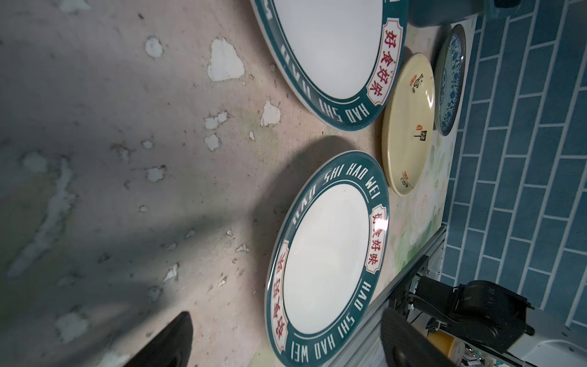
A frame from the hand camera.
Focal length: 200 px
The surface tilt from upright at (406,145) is 83°.
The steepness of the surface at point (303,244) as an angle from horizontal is 3°.
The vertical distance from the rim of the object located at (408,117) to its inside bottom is 1.5cm.
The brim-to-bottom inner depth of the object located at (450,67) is 1.4cm.
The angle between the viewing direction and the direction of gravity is 45°.
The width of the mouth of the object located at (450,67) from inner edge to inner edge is 13.5cm.
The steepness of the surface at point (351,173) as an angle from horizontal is 24°.
